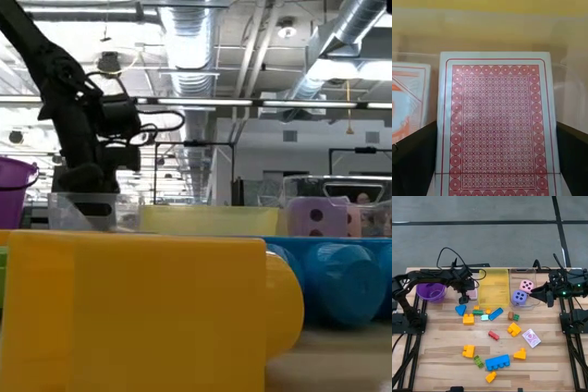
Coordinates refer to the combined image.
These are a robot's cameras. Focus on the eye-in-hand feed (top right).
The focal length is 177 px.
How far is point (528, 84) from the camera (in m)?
0.102
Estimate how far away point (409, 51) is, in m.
0.138
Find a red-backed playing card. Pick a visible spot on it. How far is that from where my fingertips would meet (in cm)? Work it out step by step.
Where the fingertips would meet: pixel (497, 130), depth ≈ 11.0 cm
Red-backed playing card: pixel (497, 122), depth ≈ 9.7 cm
Forward = object depth − fingertip depth = 9.7 − 11.0 = -1.3 cm
Right of the fingertips ≈ -0.1 cm
Down from the fingertips ≈ -0.6 cm
Straight-line distance = √(forward² + right² + down²) = √((-1.3)² + (-0.1)² + (-0.6)²) = 1.4 cm
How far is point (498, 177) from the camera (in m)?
0.092
